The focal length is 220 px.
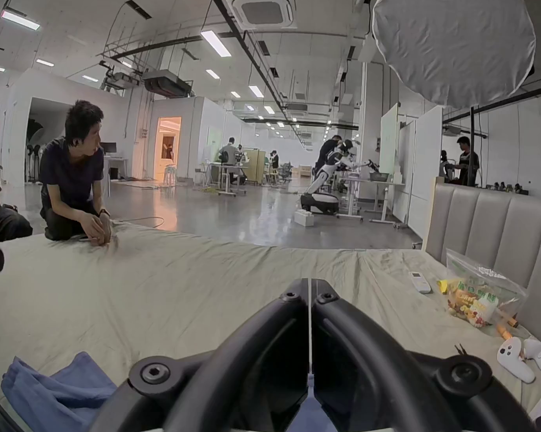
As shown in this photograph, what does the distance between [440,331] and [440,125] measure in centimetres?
246.7

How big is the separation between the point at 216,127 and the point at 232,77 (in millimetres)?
1843

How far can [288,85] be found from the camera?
694.8cm

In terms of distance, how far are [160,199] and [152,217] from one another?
143.3 cm

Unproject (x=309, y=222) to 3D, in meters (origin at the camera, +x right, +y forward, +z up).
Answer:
(0.555, 3.194, -0.092)

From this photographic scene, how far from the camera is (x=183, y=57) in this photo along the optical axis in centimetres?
559.3

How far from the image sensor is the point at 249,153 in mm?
6867

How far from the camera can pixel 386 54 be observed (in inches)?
32.82

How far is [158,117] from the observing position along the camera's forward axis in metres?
6.649

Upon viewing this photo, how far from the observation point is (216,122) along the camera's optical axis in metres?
7.069

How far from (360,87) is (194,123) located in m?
5.451

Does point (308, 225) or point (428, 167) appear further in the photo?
point (308, 225)

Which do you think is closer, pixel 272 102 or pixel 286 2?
pixel 286 2

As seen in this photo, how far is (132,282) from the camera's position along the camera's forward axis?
1.994ft

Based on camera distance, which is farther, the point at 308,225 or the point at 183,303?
the point at 308,225

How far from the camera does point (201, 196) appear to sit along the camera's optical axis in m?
5.105

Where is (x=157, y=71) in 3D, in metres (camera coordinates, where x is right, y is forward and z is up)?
(-3.545, 5.144, 3.995)

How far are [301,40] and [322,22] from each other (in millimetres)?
1098

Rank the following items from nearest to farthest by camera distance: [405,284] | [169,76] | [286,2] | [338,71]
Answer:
[405,284], [286,2], [169,76], [338,71]

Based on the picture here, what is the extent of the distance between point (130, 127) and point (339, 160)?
22.020ft

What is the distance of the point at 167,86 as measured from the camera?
564.2 cm

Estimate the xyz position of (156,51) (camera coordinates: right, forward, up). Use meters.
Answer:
(-3.948, 5.256, 4.936)

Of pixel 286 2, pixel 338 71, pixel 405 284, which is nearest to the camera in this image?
pixel 405 284
